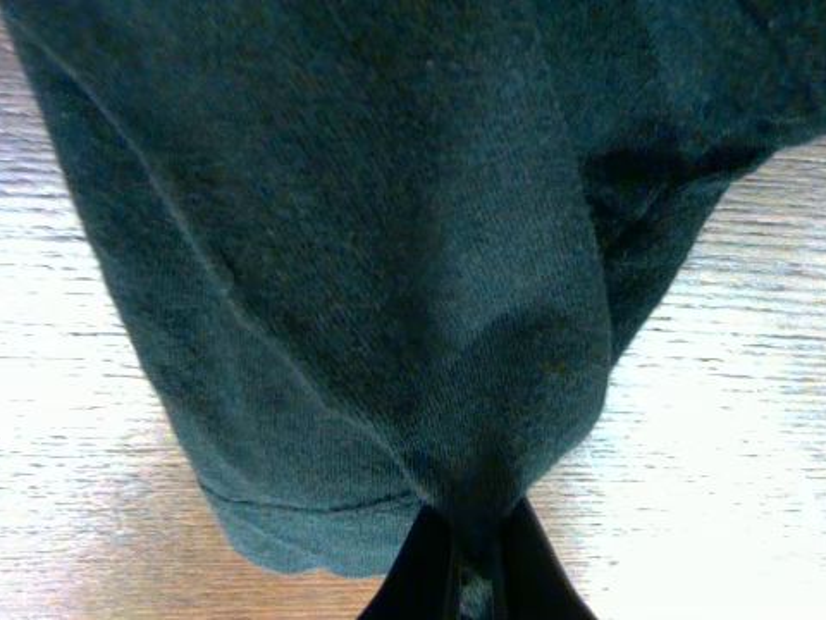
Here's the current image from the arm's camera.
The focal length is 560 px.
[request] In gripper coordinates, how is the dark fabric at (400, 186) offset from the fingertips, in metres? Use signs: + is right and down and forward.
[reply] -0.011, -0.053, 0.009
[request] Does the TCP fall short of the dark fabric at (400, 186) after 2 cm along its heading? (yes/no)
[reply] No
